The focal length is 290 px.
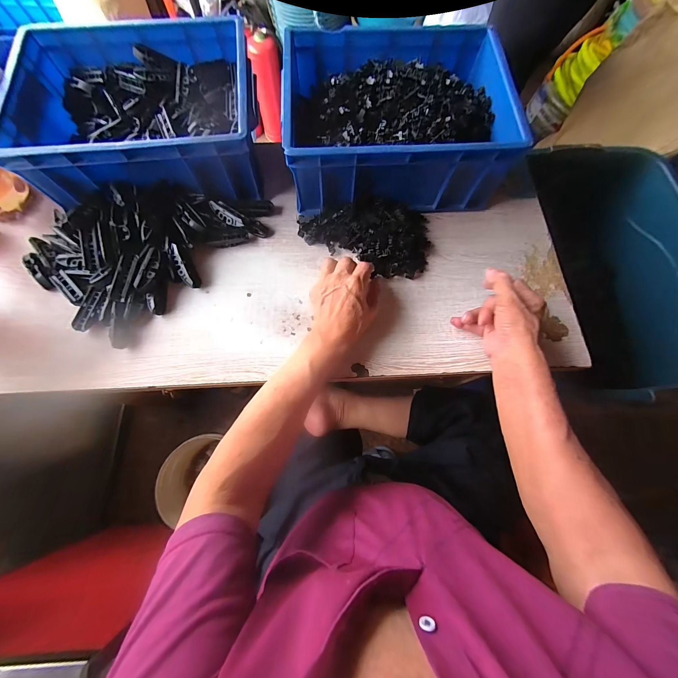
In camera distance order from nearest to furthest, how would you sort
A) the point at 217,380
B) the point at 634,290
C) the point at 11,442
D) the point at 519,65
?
the point at 217,380 → the point at 634,290 → the point at 11,442 → the point at 519,65

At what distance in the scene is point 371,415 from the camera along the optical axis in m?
0.58

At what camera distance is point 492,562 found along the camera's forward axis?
0.27m

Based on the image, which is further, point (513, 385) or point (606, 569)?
point (513, 385)

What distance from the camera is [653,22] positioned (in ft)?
3.36

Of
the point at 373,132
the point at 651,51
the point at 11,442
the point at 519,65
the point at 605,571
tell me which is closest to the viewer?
the point at 605,571

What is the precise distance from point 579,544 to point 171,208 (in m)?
0.65

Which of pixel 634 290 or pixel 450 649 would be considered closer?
pixel 450 649

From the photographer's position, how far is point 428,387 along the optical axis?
585 mm

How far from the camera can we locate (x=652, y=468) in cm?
97.9

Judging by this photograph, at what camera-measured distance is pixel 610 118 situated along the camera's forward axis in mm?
1165

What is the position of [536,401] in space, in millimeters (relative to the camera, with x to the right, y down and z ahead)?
(223, 71, 324)

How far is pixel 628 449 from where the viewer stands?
40.15 inches

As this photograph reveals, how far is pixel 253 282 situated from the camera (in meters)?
0.46

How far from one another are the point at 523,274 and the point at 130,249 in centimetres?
61.1

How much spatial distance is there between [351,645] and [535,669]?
0.12m

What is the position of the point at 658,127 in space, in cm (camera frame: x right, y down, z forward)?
(116.3, -76.8, 104.3)

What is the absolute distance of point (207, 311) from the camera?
1.462ft

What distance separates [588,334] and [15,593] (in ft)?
5.05

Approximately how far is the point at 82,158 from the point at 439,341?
1.836 ft

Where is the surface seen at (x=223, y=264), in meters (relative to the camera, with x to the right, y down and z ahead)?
(-0.186, -0.121, 0.464)

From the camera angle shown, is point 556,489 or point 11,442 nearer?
point 556,489

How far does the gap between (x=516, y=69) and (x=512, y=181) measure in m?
0.78
